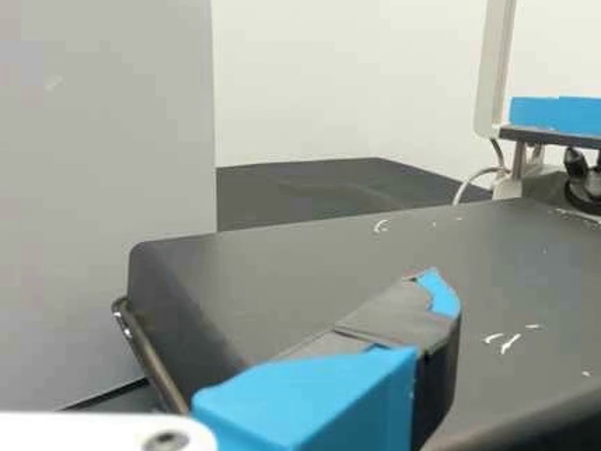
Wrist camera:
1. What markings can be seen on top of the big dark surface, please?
Small white marks
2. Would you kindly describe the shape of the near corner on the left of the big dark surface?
The corner is rounded.
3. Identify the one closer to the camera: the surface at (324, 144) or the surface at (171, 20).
the surface at (171, 20)
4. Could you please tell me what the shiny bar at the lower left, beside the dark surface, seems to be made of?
It seems to be made of metal.
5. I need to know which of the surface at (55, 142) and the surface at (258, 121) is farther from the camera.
the surface at (258, 121)
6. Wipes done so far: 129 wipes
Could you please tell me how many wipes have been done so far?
129 wipes
